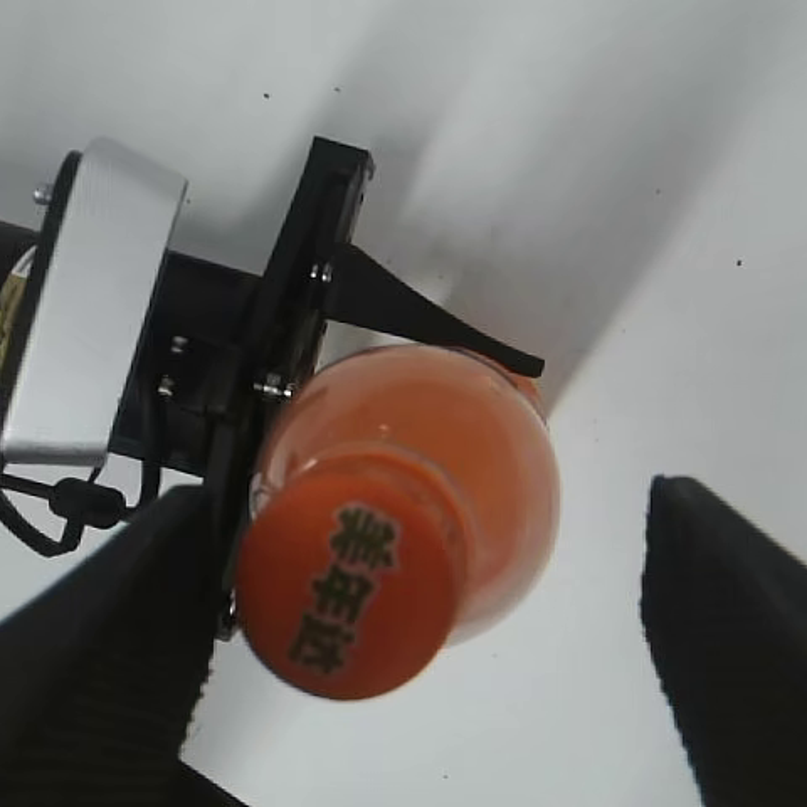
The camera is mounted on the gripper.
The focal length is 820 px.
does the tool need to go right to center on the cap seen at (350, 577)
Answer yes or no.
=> no
